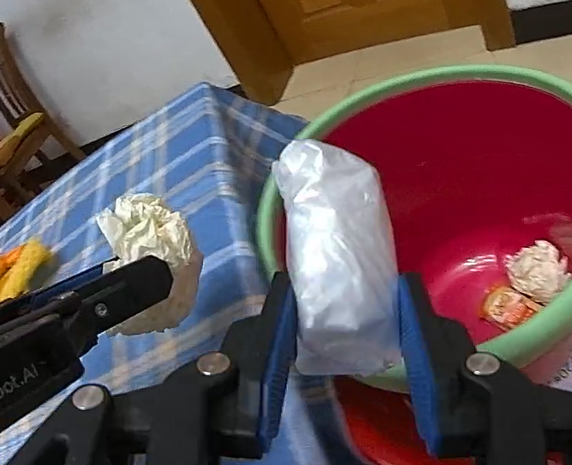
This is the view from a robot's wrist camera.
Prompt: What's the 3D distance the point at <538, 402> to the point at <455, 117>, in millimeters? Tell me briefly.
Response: About 302 mm.

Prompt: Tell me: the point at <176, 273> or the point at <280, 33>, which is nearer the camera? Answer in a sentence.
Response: The point at <176, 273> sits closer.

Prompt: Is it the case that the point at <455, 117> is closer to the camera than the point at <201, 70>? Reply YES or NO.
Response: YES

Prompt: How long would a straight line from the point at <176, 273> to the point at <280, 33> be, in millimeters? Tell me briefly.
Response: Straight line: 1609 mm.

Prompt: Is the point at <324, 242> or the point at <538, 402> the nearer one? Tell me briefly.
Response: The point at <538, 402>, by the look of it.

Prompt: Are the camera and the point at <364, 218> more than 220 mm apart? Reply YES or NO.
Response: NO

